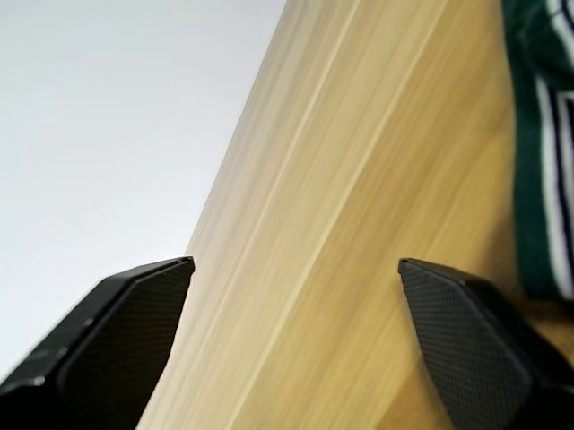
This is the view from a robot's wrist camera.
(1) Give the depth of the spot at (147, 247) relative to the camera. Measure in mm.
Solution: 528mm.
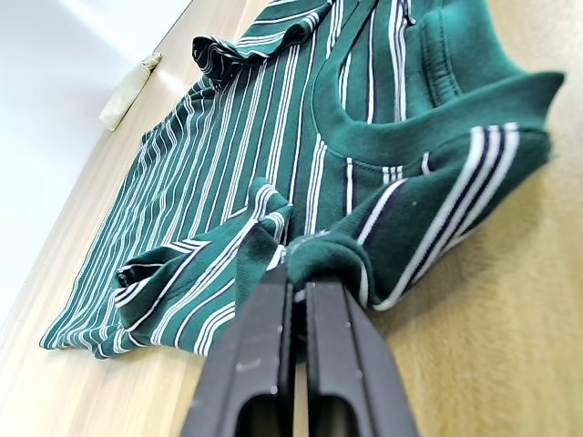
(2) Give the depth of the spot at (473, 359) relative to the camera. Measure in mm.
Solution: 85mm.
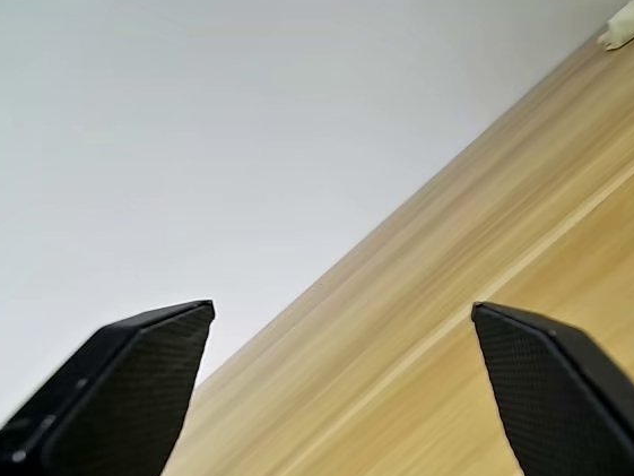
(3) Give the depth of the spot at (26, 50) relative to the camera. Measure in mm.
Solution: 539mm.
